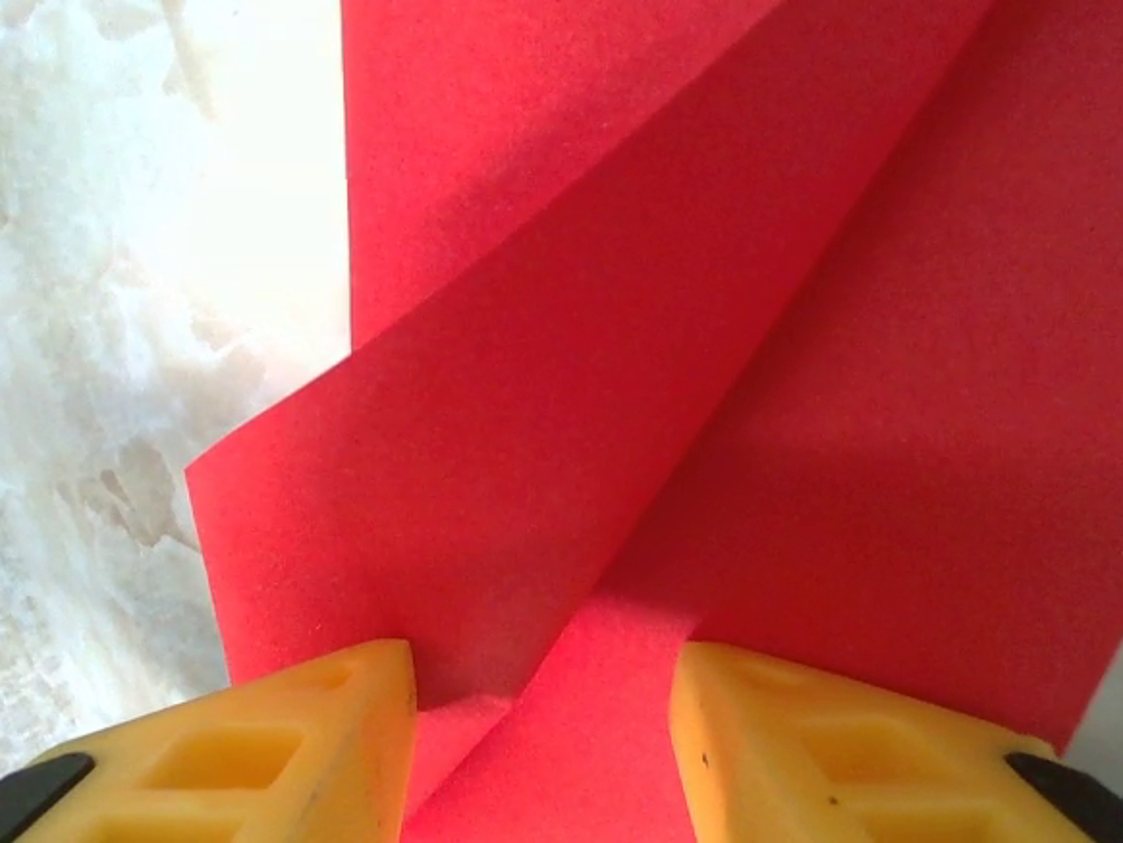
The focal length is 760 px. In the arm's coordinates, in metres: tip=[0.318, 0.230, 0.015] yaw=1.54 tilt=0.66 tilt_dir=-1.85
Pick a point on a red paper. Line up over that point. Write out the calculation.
Red paper: pixel (919, 500)
Going straight down, the gripper lands at: (566, 664)
Offset right in the image ≈ 0.036 m
Offset up in the image ≈ 0.032 m
Image right, in the arm's axes = (cos(yaw), sin(yaw)) = (cos(1.54), sin(1.54)) = (0.031, 1.000)
Image up, in the arm's axes = (-sin(yaw), cos(yaw)) = (-1.000, 0.031)
Move = offset right × image right + offset up × image up = 0.036 × (0.031, 1.000) + 0.032 × (-1.000, 0.031) = (-0.031, 0.037) m
New position = tip + move = (0.318, 0.230) + (-0.031, 0.037) = (0.287, 0.267) m
Length of the move = √((-0.031)² + 0.037²) = 0.048 m
Lined up to begin with (within 0.02 m)? 0.048 ≥ 0.02, so no
